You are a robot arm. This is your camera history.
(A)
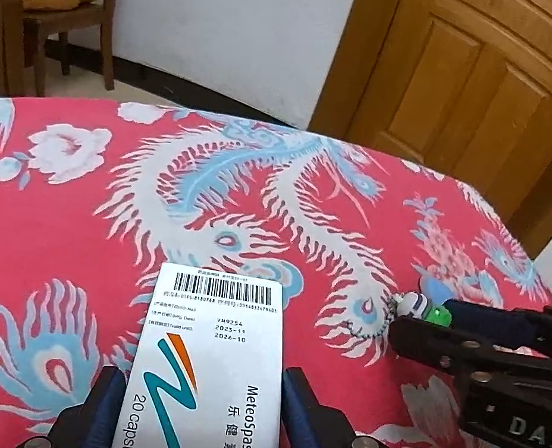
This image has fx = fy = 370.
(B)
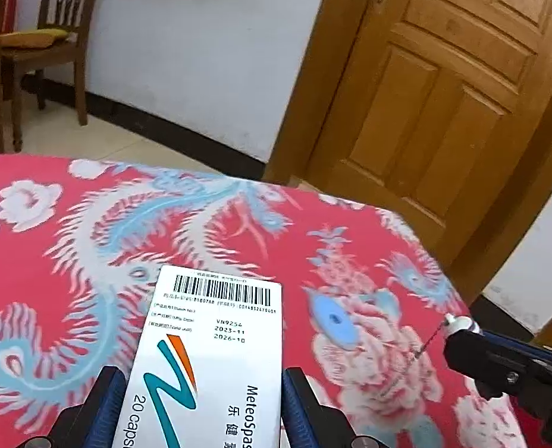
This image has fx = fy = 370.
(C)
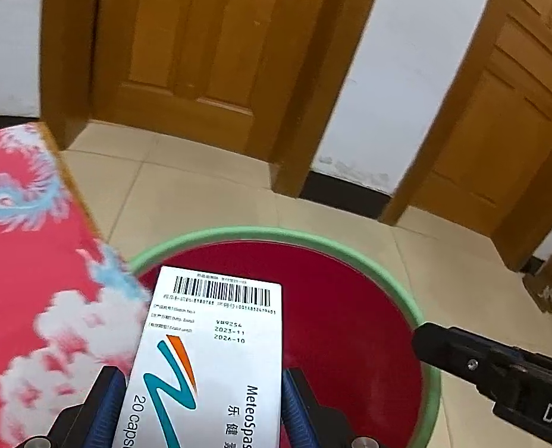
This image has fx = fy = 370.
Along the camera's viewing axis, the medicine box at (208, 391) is 4 inches out.
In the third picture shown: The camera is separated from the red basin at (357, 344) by 13 inches.
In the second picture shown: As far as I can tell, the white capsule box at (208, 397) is 4 inches from the camera.
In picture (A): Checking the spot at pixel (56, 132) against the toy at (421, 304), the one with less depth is the toy at (421, 304).
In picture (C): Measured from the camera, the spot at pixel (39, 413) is 5 inches away.
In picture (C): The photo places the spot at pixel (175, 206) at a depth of 44 inches.
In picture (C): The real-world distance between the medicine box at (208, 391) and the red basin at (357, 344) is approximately 10 inches.
